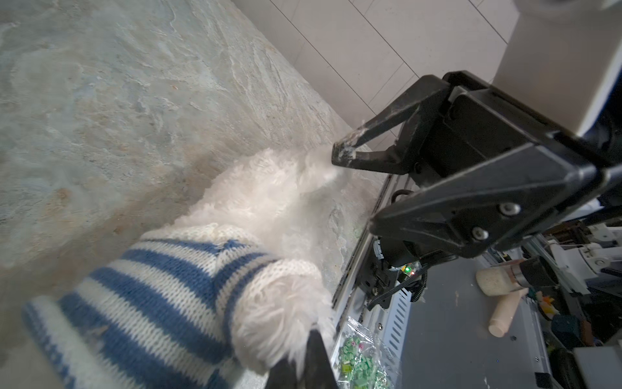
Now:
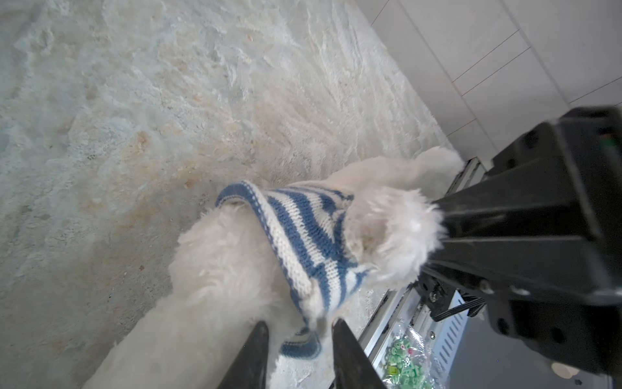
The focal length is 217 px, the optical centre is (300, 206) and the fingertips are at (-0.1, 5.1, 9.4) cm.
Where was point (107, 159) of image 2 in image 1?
[21, 221]
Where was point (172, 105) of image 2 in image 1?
[95, 158]
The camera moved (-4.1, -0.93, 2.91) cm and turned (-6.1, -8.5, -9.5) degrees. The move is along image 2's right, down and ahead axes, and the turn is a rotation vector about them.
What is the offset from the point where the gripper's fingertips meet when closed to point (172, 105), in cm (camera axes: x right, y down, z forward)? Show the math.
In image 1: (95, 158)
Lens distortion: small
With the camera's turn undone = (95, 158) rotated by (6.1, 8.5, 9.5) degrees = (154, 112)
Disparity in x = 154 - 172 = -18 px
Pixels from centre = 154 - 300 = -146 px
Depth = (focal length * move right - pixels from centre * move ahead) / disparity = (217 * (-4.1) - (-146) * 2.91) / (-18) = (-889.7 - (-424.86)) / (-18) = -464.84 / (-18) = 25.8 cm
Right of the camera ≈ -15.2 cm
Down from the camera ≈ -11.2 cm
Offset = (right, down, depth) - fingertips = (-15.2, -11.2, 25.8) - (-0.1, 5.1, 9.4) = (-15.1, -16.3, 16.4) cm
If I closed now, would that point be between the fingertips? no
